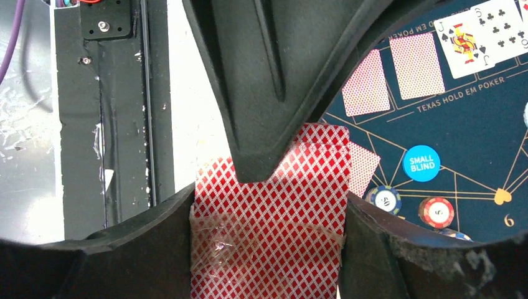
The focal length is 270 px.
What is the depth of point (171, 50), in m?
0.386
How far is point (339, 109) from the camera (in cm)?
37.5
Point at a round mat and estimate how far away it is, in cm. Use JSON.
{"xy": [479, 131], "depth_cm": 37.3}
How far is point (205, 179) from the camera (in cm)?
11.2
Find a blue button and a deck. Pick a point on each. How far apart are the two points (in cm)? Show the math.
Blue button: at (421, 163), depth ≈ 36.6 cm
Deck: at (274, 199), depth ≈ 10.9 cm
Difference in the image plane ≈ 20.8 cm
Depth difference = 36.6 - 10.9 = 25.7 cm
Straight-line distance = sqrt(difference in the image plane^2 + depth difference^2) = sqrt(20.8^2 + 25.7^2) = 33.1 cm
